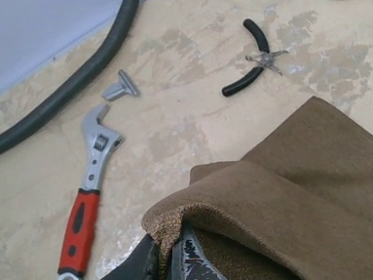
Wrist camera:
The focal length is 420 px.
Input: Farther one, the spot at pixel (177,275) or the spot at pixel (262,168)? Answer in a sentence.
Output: The spot at pixel (262,168) is deeper.
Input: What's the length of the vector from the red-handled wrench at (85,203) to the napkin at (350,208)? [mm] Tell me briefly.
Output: Roughly 311mm in a straight line.
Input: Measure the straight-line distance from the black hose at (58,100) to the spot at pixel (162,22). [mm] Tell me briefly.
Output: Just about 187mm.
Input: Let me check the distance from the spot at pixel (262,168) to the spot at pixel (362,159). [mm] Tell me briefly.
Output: Looks like 107mm.
